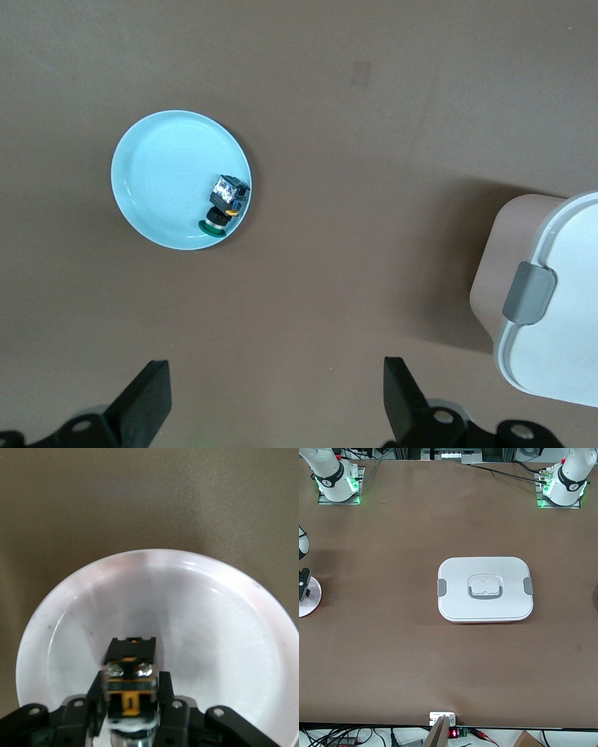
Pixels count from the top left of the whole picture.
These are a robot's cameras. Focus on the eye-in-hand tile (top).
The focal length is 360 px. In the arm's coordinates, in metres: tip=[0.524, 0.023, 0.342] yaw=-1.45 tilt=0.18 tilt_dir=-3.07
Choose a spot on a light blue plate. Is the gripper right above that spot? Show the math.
Light blue plate: pixel (159, 177)
Spot straight below the gripper: (295, 205)
Offset right in the image: about -0.184 m
Offset up in the image: about 0.044 m
Image right, in the arm's axes = (cos(yaw), sin(yaw)) = (cos(-1.45), sin(-1.45)) = (0.121, -0.993)
Image up, in the arm's axes = (-sin(yaw), cos(yaw)) = (0.993, 0.121)
Move = offset right * image right + offset up * image up = -0.184 * (0.121, -0.993) + 0.044 * (0.993, 0.121) = (0.021, 0.188) m
Target = tip + move = (0.524, 0.023) + (0.021, 0.188) = (0.545, 0.211) m
Length of the move = sqrt(0.021^2 + 0.188^2) = 0.189 m
Lined up (within 0.02 m)? 0.189 >= 0.02, so no
